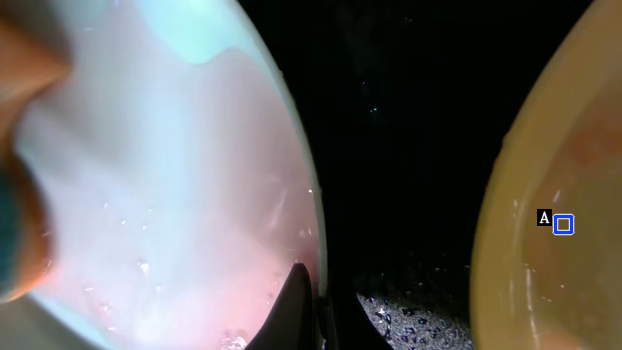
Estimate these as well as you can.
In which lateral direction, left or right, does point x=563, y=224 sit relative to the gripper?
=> Right.
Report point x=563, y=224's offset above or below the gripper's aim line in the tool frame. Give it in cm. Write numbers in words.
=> Up: three centimetres.
